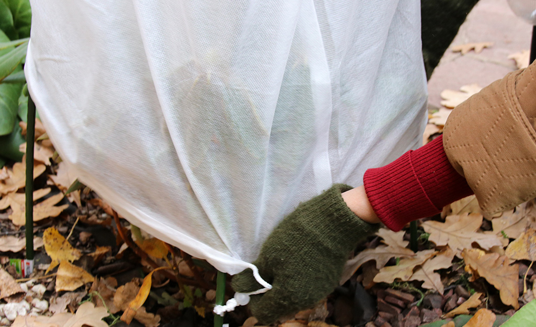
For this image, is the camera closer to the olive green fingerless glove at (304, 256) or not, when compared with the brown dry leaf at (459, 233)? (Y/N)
Y

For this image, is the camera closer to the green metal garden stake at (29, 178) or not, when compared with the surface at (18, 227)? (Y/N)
Y

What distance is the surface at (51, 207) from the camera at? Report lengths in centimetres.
118.1 centimetres

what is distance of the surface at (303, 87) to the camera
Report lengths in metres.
0.824 metres

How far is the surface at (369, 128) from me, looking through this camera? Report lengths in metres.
0.906 metres

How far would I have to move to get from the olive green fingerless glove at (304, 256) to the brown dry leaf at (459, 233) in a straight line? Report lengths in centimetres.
33.7 centimetres

